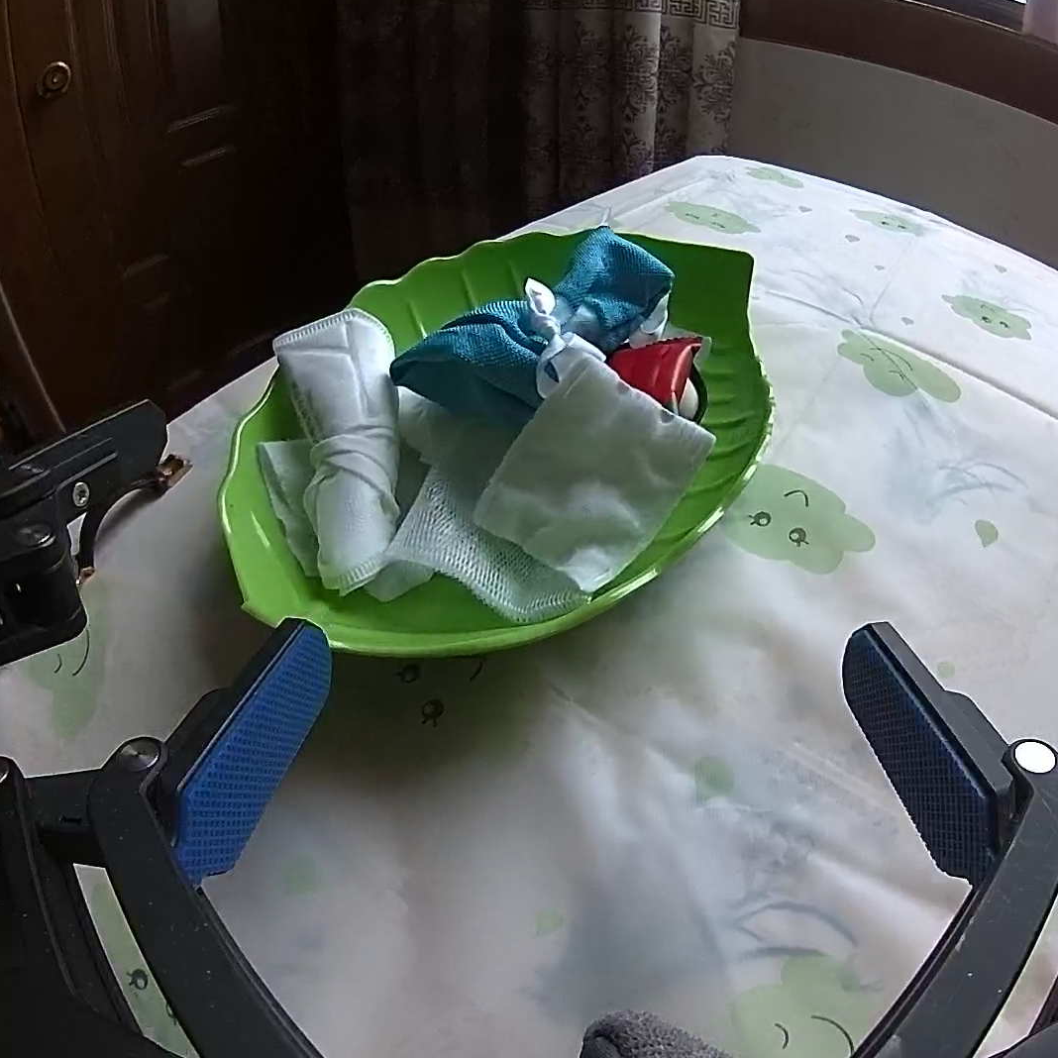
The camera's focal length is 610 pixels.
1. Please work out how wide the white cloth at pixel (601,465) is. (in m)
about 0.047 m
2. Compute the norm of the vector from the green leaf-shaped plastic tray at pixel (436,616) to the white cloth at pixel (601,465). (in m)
about 0.064 m
